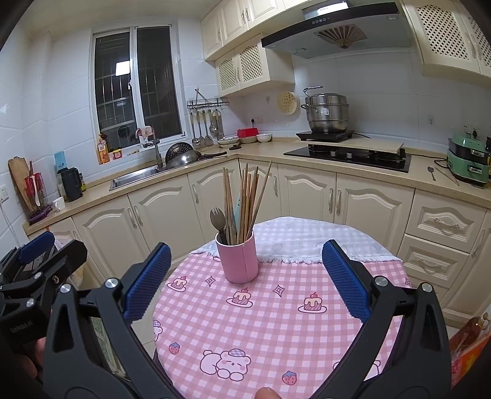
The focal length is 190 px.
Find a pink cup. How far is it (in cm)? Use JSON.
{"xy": [239, 259], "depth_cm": 35.9}
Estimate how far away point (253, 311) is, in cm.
30.8
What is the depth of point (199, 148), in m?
1.818
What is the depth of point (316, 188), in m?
0.979
